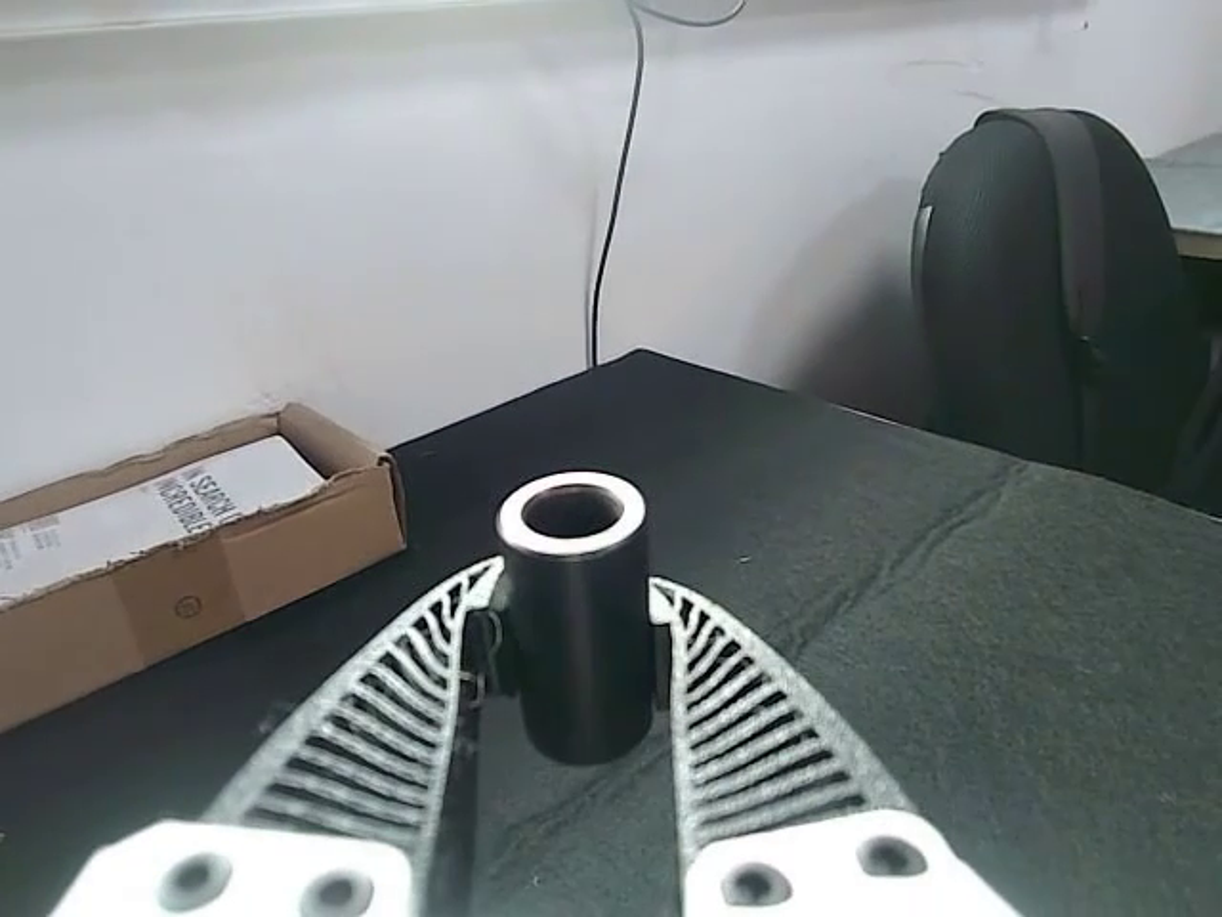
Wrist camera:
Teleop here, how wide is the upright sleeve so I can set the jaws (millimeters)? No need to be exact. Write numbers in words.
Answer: Twenty-two millimetres.
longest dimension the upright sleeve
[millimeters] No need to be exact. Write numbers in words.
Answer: Forty-three millimetres.
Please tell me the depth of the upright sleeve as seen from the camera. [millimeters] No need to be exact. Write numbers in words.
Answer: One hundred eighteen millimetres.
